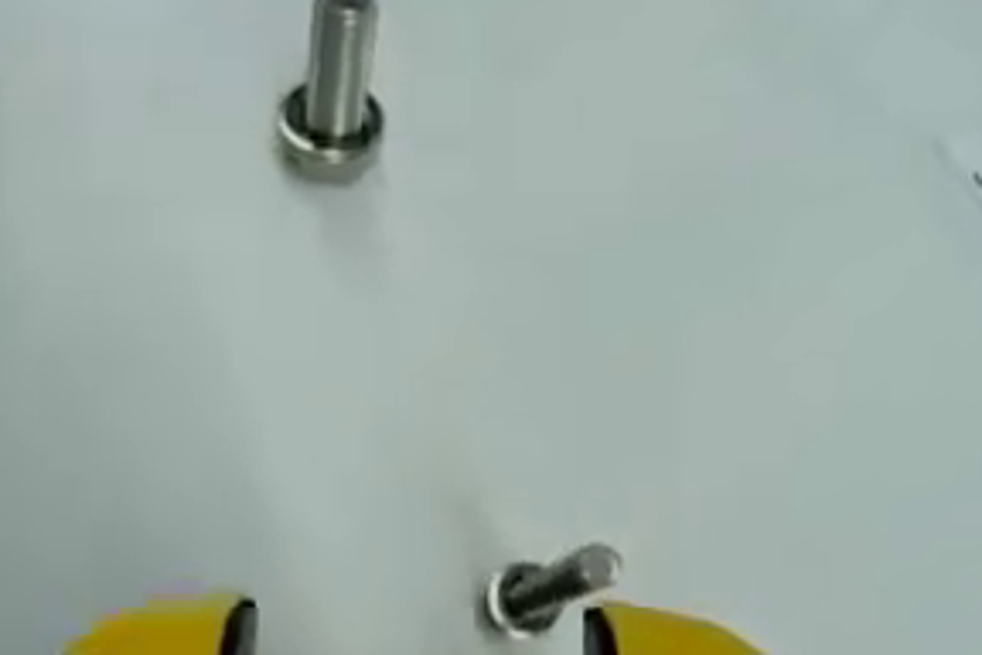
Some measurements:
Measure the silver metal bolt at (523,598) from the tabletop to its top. Its top is 5.8 centimeters up.
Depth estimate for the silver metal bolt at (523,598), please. 16.1 centimeters, roughly.
